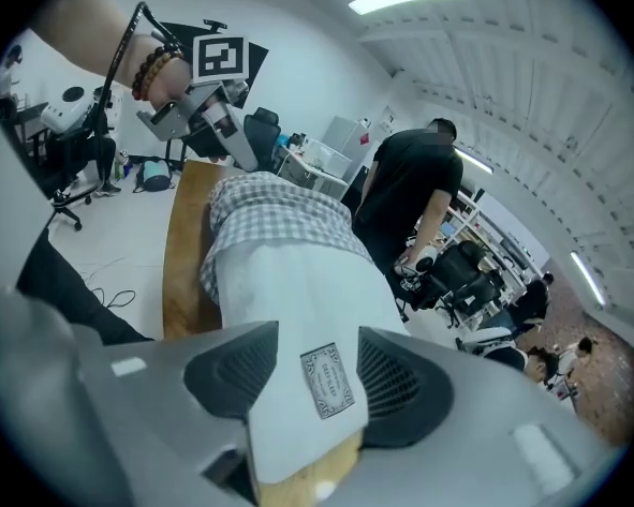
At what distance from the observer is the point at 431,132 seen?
0.652 metres

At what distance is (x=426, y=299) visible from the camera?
1177 millimetres

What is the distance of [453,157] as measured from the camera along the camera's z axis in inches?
23.09

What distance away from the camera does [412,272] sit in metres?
1.333

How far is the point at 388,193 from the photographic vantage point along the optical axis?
82.6cm

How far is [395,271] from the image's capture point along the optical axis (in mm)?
1407

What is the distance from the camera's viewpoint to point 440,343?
1.565m

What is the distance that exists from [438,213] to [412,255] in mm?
274

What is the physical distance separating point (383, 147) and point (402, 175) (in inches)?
9.95

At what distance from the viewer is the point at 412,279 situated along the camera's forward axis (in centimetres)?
129.8

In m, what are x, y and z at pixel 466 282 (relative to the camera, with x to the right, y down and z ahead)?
(1.268, 0.268, 1.101)

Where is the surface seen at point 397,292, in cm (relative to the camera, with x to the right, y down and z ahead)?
(67.1, 33.1, 128.2)

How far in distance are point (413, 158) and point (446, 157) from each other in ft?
0.564

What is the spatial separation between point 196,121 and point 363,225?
3.162 ft

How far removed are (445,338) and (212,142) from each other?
2693mm

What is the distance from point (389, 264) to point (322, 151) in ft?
4.247

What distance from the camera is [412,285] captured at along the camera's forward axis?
127.6 centimetres

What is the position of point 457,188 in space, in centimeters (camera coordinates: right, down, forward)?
(71.0, -32.3, 63.3)
